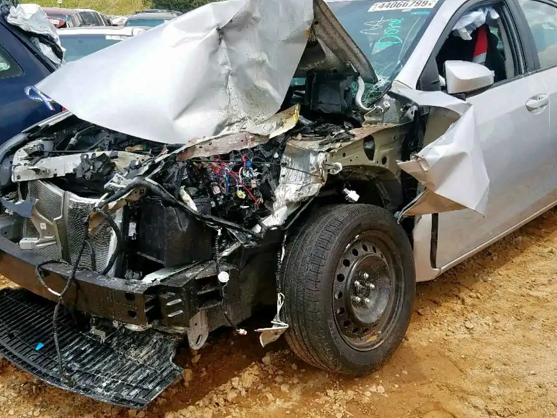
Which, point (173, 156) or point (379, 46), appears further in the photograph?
point (379, 46)

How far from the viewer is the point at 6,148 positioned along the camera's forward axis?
3436 millimetres

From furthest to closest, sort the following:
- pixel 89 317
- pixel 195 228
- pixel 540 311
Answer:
1. pixel 540 311
2. pixel 89 317
3. pixel 195 228

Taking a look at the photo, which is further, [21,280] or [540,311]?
[540,311]

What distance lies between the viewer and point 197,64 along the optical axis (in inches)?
111

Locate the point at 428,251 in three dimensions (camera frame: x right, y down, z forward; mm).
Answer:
(831, 238, 3290)

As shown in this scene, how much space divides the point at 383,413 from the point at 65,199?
179cm

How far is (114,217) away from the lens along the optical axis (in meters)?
2.59

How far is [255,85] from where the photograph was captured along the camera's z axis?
112 inches

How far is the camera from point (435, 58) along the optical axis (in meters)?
3.24

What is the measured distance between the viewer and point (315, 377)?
9.85 feet

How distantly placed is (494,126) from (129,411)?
2473 mm

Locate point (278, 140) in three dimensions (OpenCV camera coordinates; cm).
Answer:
(0, -32, 280)

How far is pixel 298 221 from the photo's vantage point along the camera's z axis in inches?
111

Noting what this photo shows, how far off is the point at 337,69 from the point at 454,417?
1783 millimetres

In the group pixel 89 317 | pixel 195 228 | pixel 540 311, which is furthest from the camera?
pixel 540 311

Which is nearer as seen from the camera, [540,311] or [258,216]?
[258,216]

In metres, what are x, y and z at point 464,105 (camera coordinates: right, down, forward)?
(0.89, -0.49, 2.84)

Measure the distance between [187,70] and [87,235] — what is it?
0.89 meters

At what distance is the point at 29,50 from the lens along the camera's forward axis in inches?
184

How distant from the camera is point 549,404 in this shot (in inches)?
108

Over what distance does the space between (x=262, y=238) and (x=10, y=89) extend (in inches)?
113

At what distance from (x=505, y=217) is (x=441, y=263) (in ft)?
2.20
